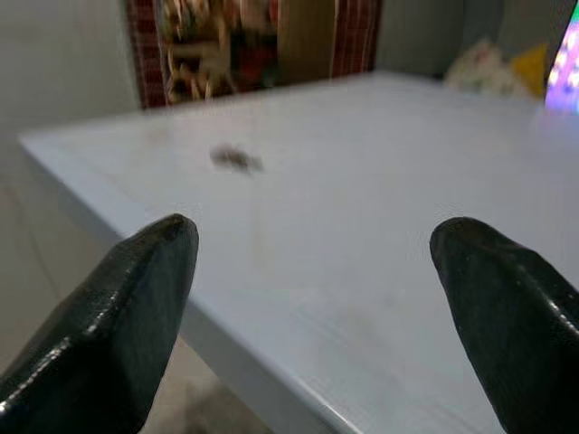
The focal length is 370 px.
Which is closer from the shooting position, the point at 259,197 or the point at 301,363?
the point at 301,363

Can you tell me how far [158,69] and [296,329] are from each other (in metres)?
0.811

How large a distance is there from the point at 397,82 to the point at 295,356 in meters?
0.826

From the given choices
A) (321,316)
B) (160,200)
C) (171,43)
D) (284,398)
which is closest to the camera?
(284,398)

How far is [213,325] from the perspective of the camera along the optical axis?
0.561 ft

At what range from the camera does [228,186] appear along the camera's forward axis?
28.7 cm

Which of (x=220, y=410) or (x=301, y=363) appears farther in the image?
(x=220, y=410)

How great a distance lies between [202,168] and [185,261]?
0.235m

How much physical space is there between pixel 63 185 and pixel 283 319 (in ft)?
0.746

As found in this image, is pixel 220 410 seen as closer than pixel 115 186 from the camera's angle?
No

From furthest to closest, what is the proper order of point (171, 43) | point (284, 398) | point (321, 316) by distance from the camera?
1. point (171, 43)
2. point (321, 316)
3. point (284, 398)

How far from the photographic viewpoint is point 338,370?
14.7 centimetres

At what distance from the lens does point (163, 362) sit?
76 mm

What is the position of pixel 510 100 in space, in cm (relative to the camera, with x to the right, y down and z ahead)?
(54.0, -28.2, 89.4)

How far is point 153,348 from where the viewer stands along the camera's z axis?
0.232ft

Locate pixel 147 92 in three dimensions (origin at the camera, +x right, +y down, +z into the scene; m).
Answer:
(-0.325, -0.276, 0.821)

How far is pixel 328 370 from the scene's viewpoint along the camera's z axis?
147 millimetres

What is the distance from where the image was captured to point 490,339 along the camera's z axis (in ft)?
0.253

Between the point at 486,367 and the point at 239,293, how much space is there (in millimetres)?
126

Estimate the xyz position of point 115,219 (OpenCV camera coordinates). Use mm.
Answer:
(-117, 3, 242)

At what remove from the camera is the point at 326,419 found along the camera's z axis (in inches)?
5.08

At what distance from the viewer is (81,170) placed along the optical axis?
0.310m
